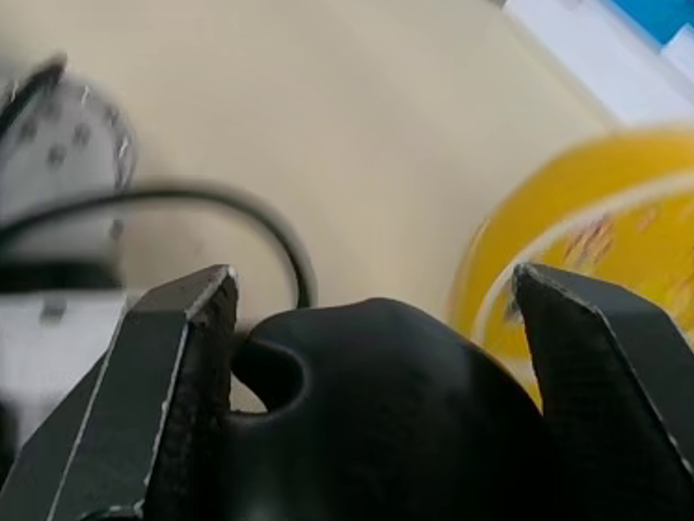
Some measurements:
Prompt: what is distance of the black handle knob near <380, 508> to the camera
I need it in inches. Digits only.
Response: 2.8

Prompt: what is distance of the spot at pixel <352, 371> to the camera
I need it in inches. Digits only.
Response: 3.1

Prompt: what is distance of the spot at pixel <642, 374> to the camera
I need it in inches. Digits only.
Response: 2.8

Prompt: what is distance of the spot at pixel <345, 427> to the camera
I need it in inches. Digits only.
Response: 2.9

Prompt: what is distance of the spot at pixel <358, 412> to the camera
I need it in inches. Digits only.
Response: 3.0

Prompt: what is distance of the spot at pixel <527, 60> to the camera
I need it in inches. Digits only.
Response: 24.2

